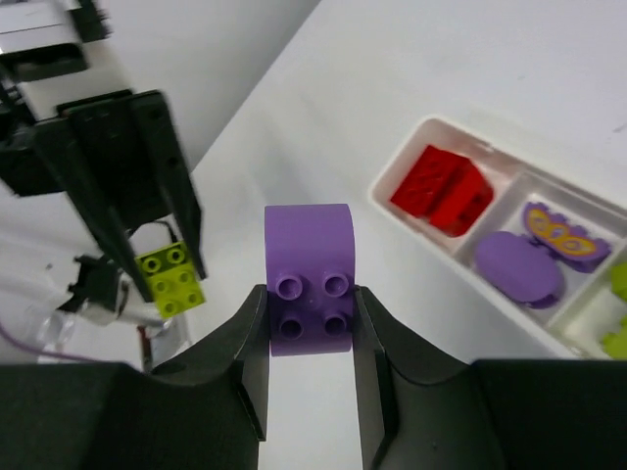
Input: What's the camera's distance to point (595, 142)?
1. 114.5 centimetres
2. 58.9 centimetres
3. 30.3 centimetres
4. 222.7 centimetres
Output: 3
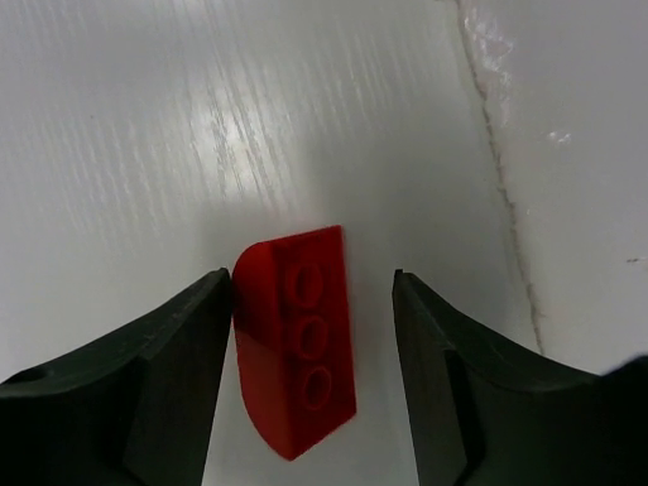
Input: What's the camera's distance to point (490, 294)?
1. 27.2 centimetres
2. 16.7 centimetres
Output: 2
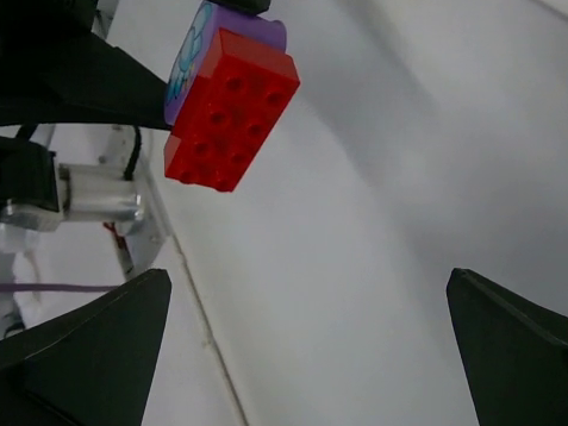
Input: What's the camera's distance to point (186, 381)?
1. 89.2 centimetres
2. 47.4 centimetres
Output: 2
